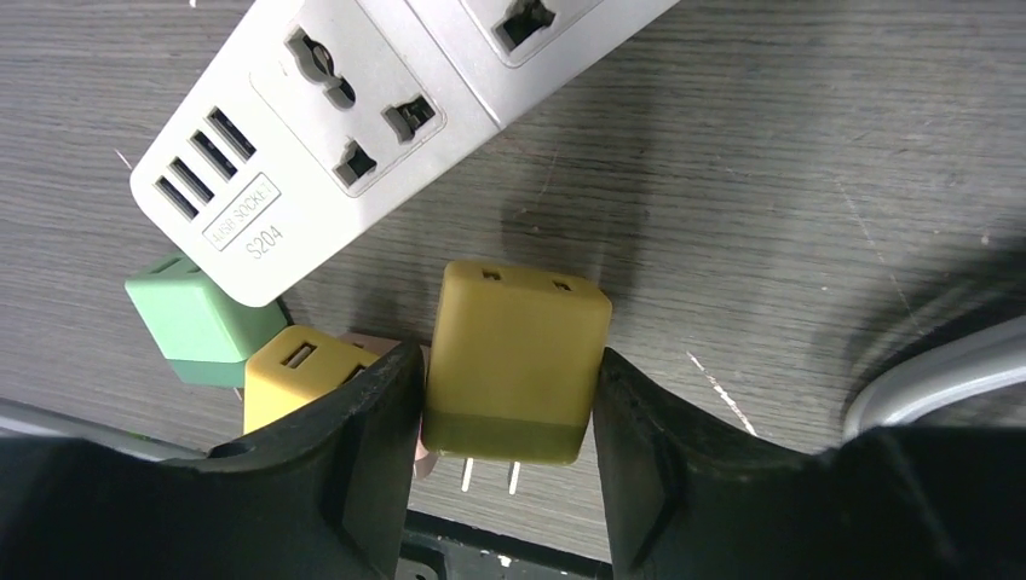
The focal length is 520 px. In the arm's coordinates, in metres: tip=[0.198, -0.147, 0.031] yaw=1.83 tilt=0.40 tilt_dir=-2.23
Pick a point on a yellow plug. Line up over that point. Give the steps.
Yellow plug: at (522, 323)
Spot straight below the gripper: (504, 356)
Error right in the image ~ 0.009 m
Error up in the image ~ 0.025 m
Image right, in the arm's axes = (cos(yaw), sin(yaw)) = (cos(1.83), sin(1.83)) = (-0.256, 0.967)
Image up, in the arm's axes = (-sin(yaw), cos(yaw)) = (-0.967, -0.256)
Move = error right * image right + error up * image up = 0.009 * (-0.256, 0.967) + 0.025 * (-0.967, -0.256) = (-0.026, 0.002) m
Goal = tip + move = (0.198, -0.147) + (-0.026, 0.002) = (0.172, -0.145) m
Distance to move = sqrt((-0.026)**2 + 0.002**2) = 0.026 m
Lined up before the move (within 0.02 m)? 0.026 >= 0.02, so no
